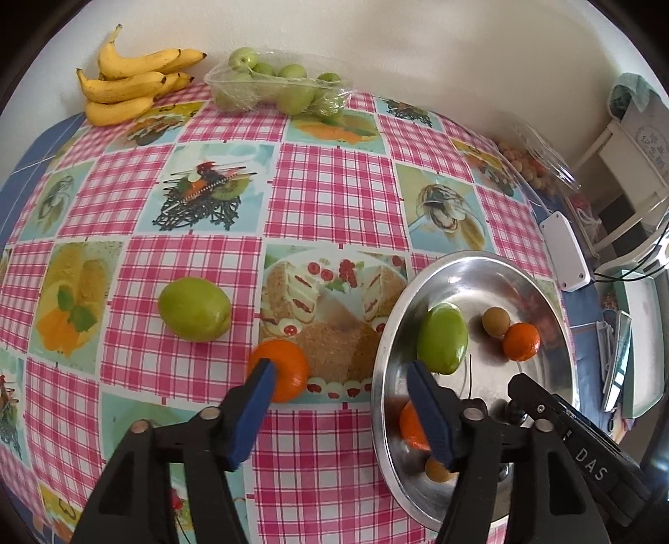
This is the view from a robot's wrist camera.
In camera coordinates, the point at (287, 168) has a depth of 22.1 cm.
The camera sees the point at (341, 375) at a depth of 16.5 cm.
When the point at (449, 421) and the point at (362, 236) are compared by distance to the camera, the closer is the point at (449, 421).
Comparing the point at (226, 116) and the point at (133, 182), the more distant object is the point at (226, 116).
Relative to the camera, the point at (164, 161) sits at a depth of 19.6 cm.
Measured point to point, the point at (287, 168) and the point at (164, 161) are 13.7 cm apart.
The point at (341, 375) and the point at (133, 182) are 27.0 cm apart.
